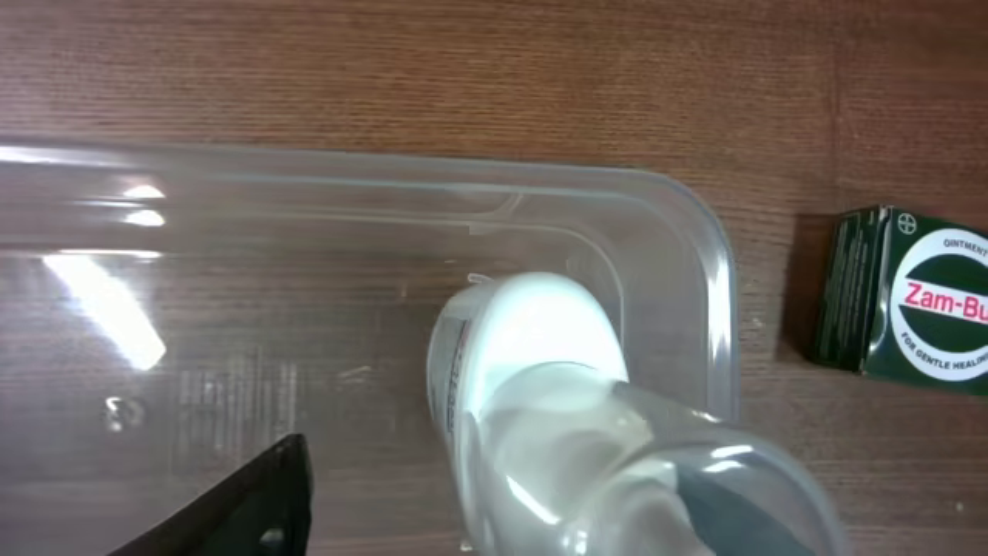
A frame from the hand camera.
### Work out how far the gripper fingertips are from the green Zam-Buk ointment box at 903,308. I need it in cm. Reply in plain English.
The Euclidean distance from the gripper fingertips to the green Zam-Buk ointment box at 903,308 is 17.3 cm.

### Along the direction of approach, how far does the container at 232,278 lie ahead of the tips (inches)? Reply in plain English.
For the fingertips to be even with the container at 232,278, the arm must advance 3.4 in.

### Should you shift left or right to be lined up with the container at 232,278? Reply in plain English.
Compared with the jaws, the container at 232,278 is off to the left.

